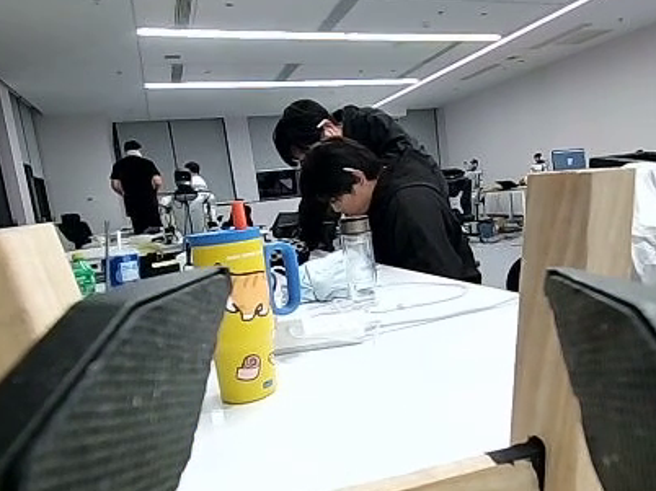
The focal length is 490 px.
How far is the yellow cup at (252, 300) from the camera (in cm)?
61.0
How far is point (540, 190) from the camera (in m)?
0.169
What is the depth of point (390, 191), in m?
1.493
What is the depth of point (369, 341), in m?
0.761
